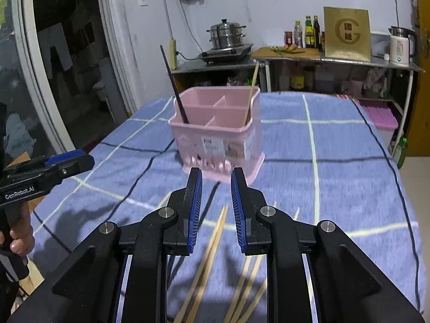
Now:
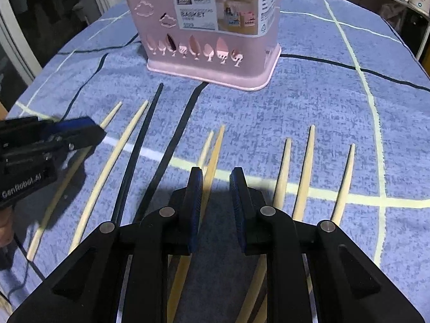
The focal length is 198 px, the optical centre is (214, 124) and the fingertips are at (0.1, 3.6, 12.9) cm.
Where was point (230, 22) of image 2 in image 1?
[231, 153]
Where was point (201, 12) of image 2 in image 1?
[216, 147]
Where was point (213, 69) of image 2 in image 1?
[223, 174]
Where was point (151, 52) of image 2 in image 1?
[187, 162]
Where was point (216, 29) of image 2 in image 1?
[224, 156]
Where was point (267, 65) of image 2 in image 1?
[255, 167]
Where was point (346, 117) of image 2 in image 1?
[296, 195]
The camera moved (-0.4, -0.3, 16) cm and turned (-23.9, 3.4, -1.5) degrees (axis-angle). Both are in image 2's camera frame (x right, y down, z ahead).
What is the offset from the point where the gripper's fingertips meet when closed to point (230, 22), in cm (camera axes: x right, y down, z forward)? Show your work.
Same point in image 1: (231, 153)
Lens distortion: too large to triangulate
Estimated depth ≈ 13.5 cm
Right of the camera ≈ 1.2 cm
Down from the camera ≈ -7.7 cm
Offset = (right, down, depth) - fingertips = (1.2, -7.7, 13.5) - (0.1, 3.6, 12.9) = (1.1, -11.3, 0.6) cm
If I closed now, would that point be between the fingertips? no
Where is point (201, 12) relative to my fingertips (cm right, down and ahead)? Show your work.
Same point in image 1: (216, 147)
Lens distortion: too large to triangulate
Estimated depth ≈ 13.7 cm
Right of the camera ≈ -1.0 cm
Down from the camera ≈ -8.9 cm
Offset = (right, down, depth) - fingertips = (-1.0, -8.9, 13.7) - (0.1, 3.6, 12.9) = (-1.1, -12.5, 0.8) cm
If I closed now, would that point be between the fingertips? no
